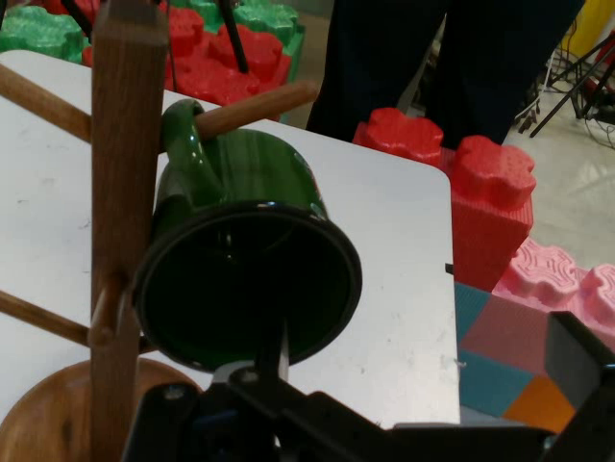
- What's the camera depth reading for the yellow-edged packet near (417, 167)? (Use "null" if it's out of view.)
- null
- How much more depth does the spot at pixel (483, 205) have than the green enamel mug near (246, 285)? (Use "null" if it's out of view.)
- 0.585 metres
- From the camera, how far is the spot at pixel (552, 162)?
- 2.062 metres
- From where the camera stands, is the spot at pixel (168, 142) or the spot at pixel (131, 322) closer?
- the spot at pixel (168, 142)
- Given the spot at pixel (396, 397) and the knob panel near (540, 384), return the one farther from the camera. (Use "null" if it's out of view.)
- null
